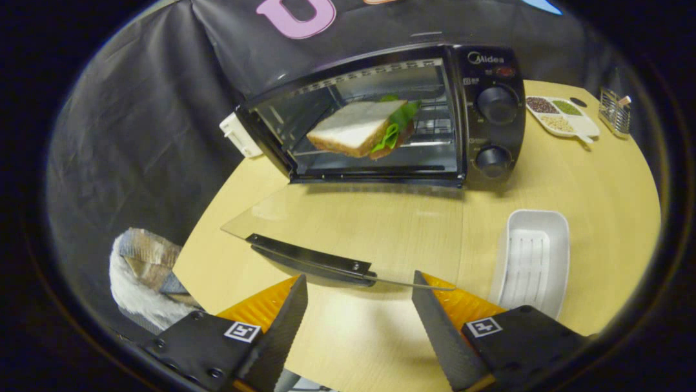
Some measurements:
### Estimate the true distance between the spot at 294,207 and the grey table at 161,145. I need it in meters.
Not in the image

### From this vantage point, how far off is the black toaster oven at 489,118 (meters)?
0.133 m

### Between the spot at 379,150 and the spot at 235,180, which is further from where the shot was taken?
The spot at 235,180

### What's the extra depth of the spot at 388,175 beyond the spot at 449,230 (meters)?
0.048 m

### Find the empty white ribbed tray and give the pixel.
532,260

